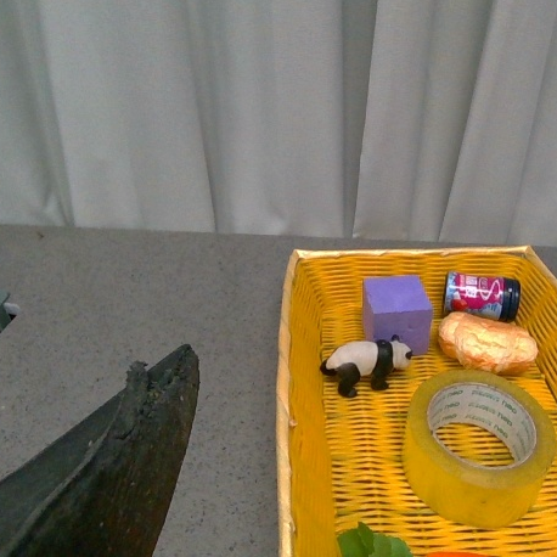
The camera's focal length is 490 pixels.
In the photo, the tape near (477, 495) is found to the right of the gripper.
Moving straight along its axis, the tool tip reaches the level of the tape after 13.1 cm.
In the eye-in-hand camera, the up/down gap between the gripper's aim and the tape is 23.1 cm down.
